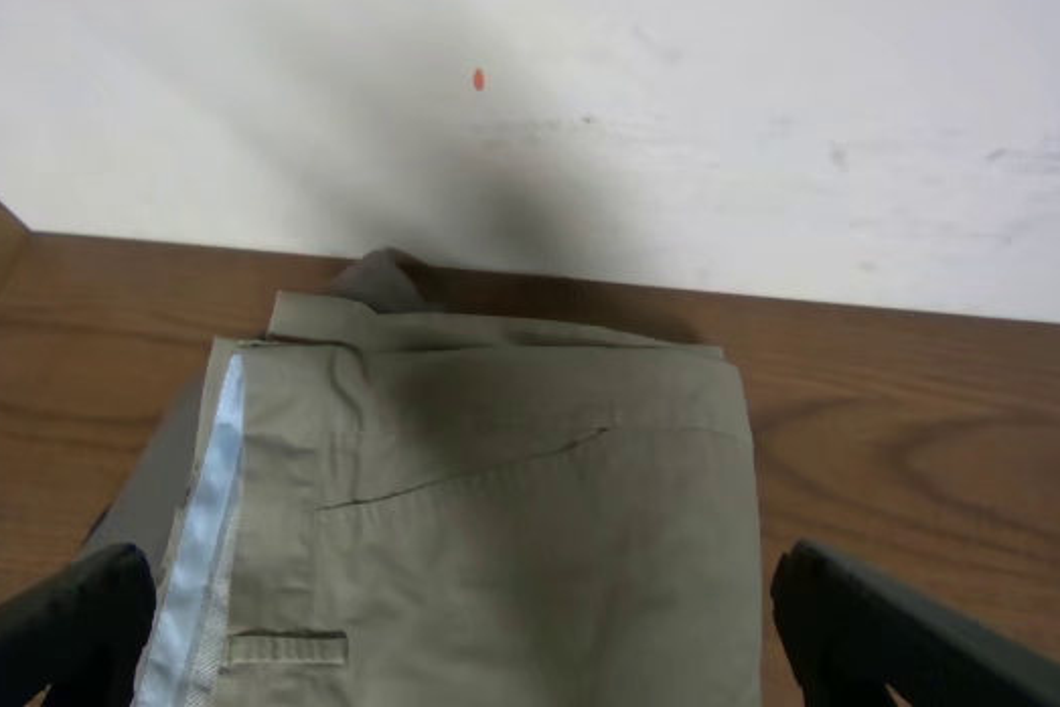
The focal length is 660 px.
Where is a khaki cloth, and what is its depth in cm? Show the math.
Position in the image: (493, 541)
Endpoints: (240, 500), (754, 500)
Size in the image = 754 - 240 = 514 px
Real size ~ 24.4 cm
Depth = focal length * real size / size in the image = 660 * 24.4 / 514 = 31.3 cm
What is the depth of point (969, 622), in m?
0.07
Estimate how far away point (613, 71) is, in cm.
29.8
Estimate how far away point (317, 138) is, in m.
0.37
